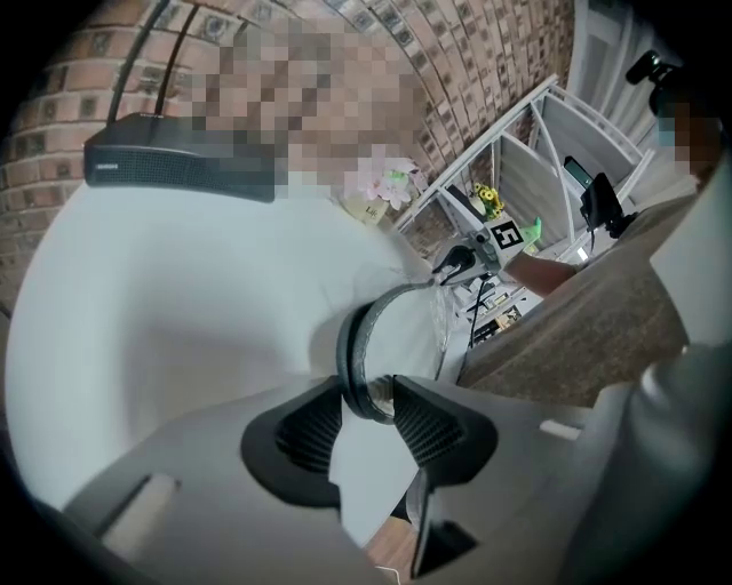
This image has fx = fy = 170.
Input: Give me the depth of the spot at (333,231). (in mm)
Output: 290 mm
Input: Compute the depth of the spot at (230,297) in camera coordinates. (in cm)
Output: 11.3 cm
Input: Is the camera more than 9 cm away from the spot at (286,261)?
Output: yes
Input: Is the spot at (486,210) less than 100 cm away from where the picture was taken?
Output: yes
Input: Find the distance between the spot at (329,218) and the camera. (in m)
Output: 0.318 m
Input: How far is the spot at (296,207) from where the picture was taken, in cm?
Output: 26.1 cm
